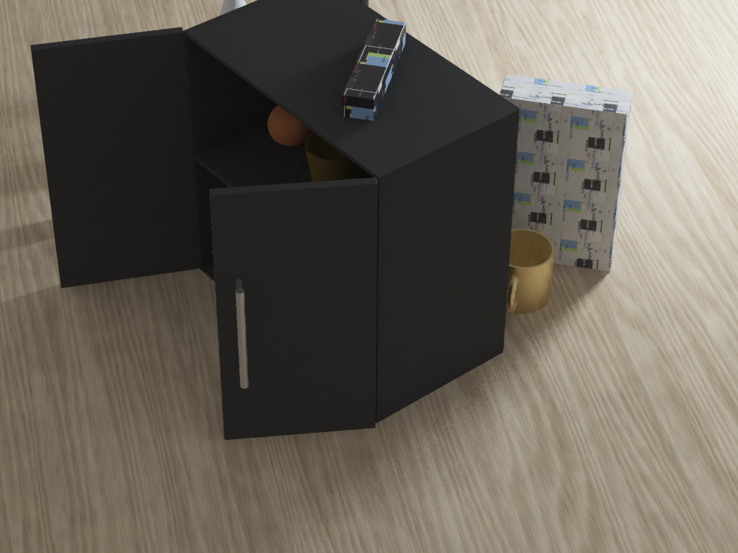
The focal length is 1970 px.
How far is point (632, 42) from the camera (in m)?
3.363
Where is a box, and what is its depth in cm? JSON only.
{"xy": [373, 70], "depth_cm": 249.8}
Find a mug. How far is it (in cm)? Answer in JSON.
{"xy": [529, 271], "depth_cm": 277.0}
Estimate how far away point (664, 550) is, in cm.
247.5
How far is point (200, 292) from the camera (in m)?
2.853
